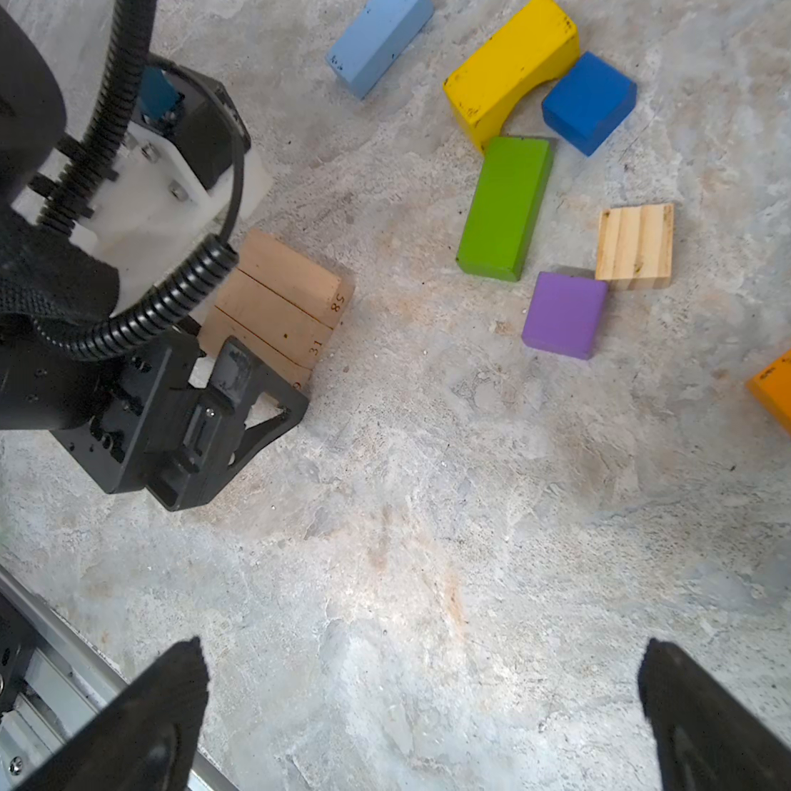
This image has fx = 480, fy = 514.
Relative to the jaws, the side-to-side position of the small ridged tan block @ (635, 245) is 9.3 centimetres to the right.
The approach depth from the fingertips to the small ridged tan block @ (635, 245) is about 14.4 centimetres.
